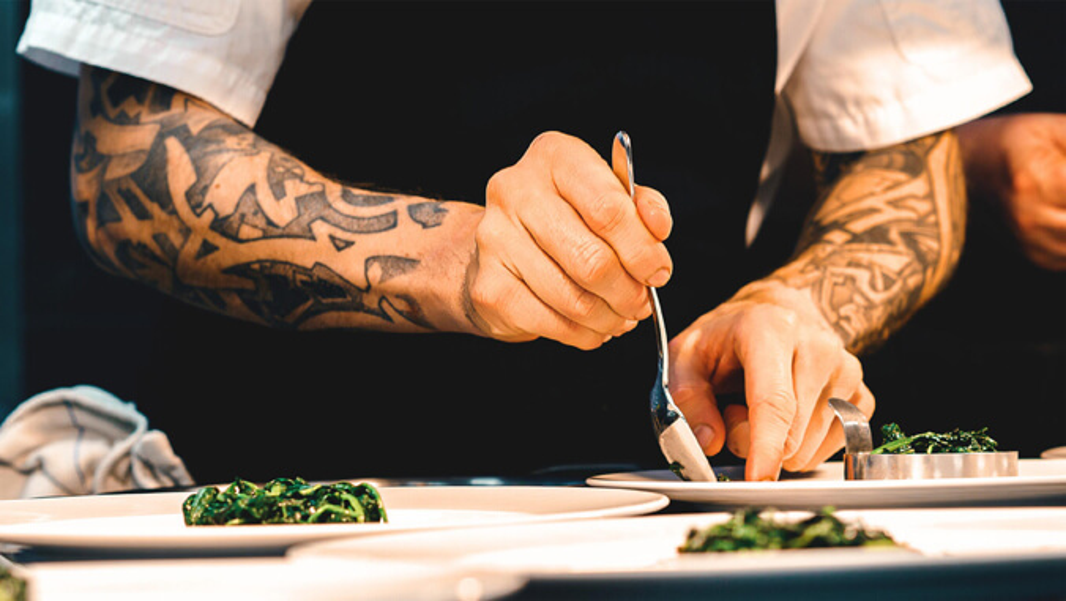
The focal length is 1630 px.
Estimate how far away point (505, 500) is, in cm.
92.3
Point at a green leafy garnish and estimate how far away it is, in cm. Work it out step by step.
Position in the image: (781, 533)
Edges: (688, 535), (890, 537)
Span in pixels = √((890 − 688)² + (537 − 535)²) = 202 px
Physical span ≈ 9.0 cm
Depth = focal length × physical span ÷ span in pixels = 1630 × 9.0 ÷ 202 = 72.6 cm
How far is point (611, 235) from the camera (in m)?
1.067
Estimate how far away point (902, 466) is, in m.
0.994
